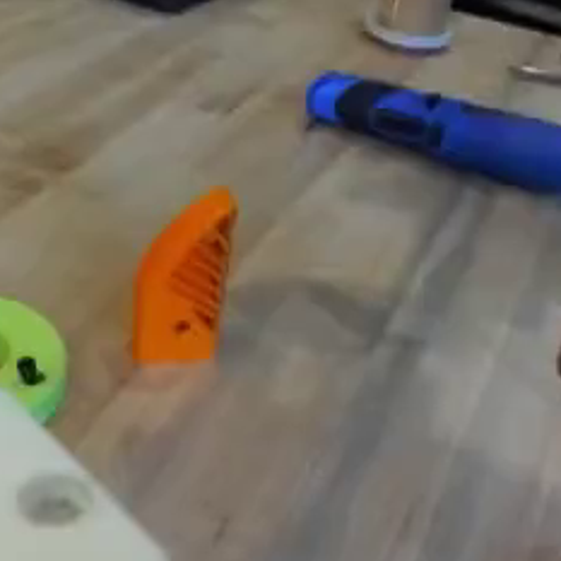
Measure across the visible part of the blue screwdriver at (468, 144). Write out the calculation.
Physical size ≈ 4.2 cm
Edges: (463, 167), (478, 107)
Apparent size = √((478 − 463)² + (167 − 107)²) = 62 px
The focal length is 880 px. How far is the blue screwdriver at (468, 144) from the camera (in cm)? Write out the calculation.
Depth = focal length × physical size / apparent size = 880 × 4.2 / 62 = 59.6 cm
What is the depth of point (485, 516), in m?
0.368
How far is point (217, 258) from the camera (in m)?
0.398
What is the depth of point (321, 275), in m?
0.498
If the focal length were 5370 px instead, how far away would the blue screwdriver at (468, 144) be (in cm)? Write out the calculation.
Depth = focal length × physical size / apparent size = 5370 × 4.2 / 62 = 363.8 cm
